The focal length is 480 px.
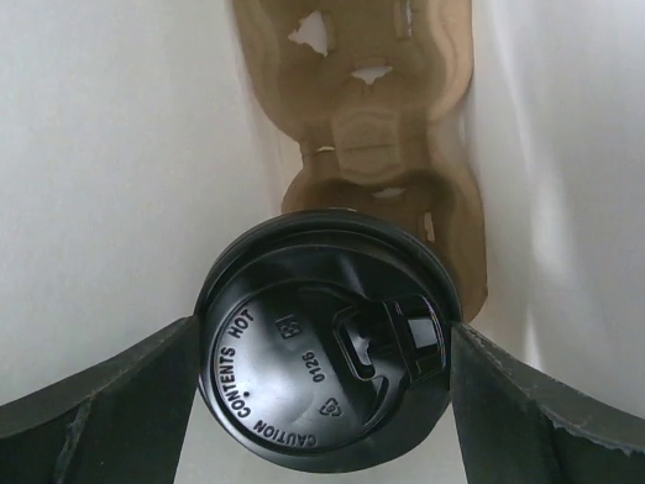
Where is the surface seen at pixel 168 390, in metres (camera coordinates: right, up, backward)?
(-0.036, -0.035, -0.116)

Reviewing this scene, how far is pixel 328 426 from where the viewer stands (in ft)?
0.509

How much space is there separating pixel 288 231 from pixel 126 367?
61 mm

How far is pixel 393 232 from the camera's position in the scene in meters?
0.144

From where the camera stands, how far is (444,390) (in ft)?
0.476

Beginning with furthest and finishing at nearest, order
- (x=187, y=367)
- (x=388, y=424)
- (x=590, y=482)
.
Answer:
(x=388, y=424)
(x=187, y=367)
(x=590, y=482)

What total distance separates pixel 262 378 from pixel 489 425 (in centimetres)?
7.6

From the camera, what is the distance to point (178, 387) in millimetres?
123

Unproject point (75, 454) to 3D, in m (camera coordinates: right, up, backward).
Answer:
(-0.039, -0.034, -0.077)

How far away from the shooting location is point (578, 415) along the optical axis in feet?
0.240

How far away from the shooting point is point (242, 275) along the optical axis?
0.143 m

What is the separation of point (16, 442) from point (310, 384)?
0.318ft

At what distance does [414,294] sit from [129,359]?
0.253 feet

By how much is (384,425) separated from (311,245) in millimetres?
63

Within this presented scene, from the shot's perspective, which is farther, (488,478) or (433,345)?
(433,345)

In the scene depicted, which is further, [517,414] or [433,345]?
[433,345]

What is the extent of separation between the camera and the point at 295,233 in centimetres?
14.5

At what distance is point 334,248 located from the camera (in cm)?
13.8

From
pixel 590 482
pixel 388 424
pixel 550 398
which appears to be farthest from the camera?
pixel 388 424

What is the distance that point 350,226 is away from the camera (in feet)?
0.472

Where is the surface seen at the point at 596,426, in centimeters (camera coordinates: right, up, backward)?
(4.0, -2.7, -6.7)

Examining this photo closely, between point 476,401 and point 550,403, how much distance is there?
3.0 centimetres

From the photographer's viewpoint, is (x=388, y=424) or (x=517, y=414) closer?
(x=517, y=414)
